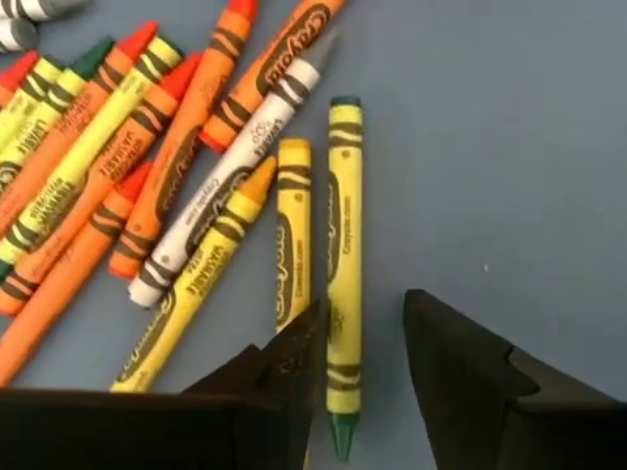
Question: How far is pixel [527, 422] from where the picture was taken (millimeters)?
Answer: About 54 millimeters

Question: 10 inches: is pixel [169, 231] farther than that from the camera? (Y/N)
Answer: N

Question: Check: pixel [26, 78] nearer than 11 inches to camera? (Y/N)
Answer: Y

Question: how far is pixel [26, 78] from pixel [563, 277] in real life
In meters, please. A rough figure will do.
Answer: About 0.16 meters

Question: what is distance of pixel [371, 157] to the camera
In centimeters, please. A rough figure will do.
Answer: About 11 centimeters

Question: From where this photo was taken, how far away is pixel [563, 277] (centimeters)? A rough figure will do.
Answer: About 10 centimeters

